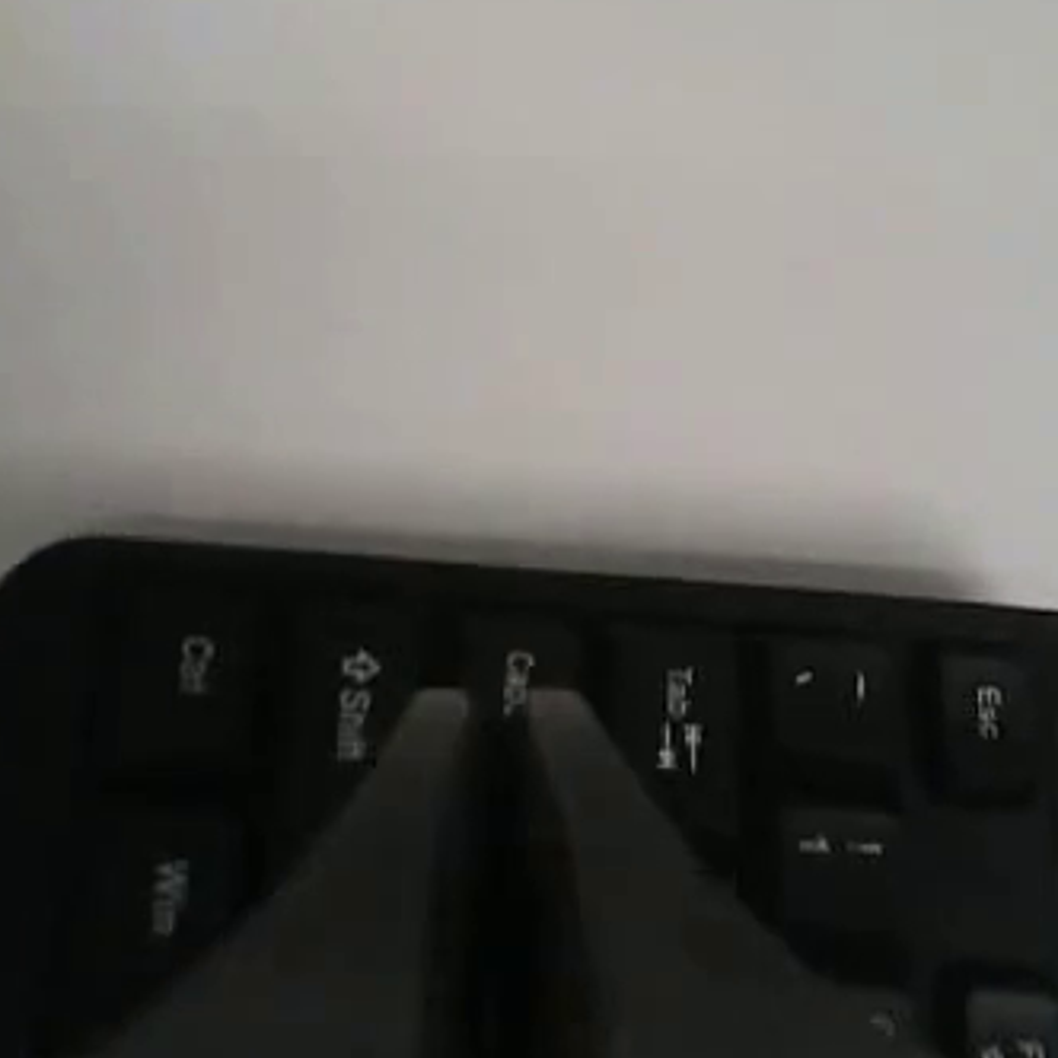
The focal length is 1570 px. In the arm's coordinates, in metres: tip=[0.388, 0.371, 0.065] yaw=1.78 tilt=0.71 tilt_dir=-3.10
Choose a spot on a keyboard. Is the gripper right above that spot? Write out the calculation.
Keyboard: at (900, 769)
Where the gripper would land: (388, 931)
Error right in the picture ~ 0.058 m
Error up in the picture ~ 0.019 m
Picture right, in the arm's axes = (cos(yaw), sin(yaw)) = (cos(1.78), sin(1.78)) = (-0.208, 0.978)
Picture up, in the arm's axes = (-sin(yaw), cos(yaw)) = (-0.978, -0.208)
Move = error right * picture right + error up * picture up = 0.058 * (-0.208, 0.978) + 0.019 * (-0.978, -0.208) = (-0.031, 0.053) m
New position = tip + move = (0.388, 0.371) + (-0.031, 0.053) = (0.357, 0.424) m
Distance to move = sqrt((-0.031)**2 + 0.053**2) = 0.061 m
Lined up (within 0.02 m)? 0.061 >= 0.02, so no
